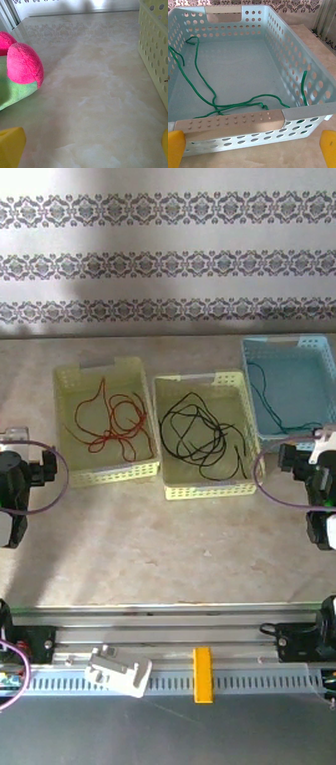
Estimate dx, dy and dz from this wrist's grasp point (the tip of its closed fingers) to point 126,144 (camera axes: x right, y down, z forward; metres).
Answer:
(0.040, 0.030, 0.051)

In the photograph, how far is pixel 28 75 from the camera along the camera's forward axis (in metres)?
0.16

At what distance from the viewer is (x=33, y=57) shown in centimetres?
15.5

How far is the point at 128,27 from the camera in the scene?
1.038 ft

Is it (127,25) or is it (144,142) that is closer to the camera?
(144,142)

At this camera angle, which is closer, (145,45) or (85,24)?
(145,45)

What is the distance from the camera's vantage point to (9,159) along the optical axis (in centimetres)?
8.1

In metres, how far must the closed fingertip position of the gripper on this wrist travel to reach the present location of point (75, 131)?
0.07

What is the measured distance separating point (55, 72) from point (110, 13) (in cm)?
26.0

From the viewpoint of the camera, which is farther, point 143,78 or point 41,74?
point 143,78

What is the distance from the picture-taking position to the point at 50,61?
0.865ft

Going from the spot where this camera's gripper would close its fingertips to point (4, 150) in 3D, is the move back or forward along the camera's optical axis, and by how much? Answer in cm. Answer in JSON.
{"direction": "back", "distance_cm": 1.7}

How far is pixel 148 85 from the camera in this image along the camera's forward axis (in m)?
0.19

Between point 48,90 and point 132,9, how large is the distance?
0.34 m

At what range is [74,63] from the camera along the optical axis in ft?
0.82

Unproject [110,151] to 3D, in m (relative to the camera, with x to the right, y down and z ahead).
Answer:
(0.028, 0.071, 0.143)

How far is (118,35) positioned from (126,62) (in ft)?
0.31

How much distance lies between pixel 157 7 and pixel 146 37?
2.23 inches

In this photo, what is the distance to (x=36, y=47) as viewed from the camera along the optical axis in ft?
1.01

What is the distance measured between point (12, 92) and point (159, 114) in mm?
178

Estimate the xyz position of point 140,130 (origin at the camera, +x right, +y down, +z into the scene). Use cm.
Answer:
(6.5, 5.3, 15.2)

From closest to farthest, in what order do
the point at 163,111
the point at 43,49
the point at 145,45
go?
the point at 163,111
the point at 145,45
the point at 43,49

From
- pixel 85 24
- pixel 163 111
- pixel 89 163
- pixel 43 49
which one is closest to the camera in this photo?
pixel 89 163

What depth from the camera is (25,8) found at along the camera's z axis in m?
0.44

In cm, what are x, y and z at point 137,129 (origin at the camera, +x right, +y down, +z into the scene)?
(6.2, 5.2, 15.4)

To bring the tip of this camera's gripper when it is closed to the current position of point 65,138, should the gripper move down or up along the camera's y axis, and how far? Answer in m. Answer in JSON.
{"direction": "down", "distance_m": 0.028}

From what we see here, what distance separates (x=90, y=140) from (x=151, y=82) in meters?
0.12
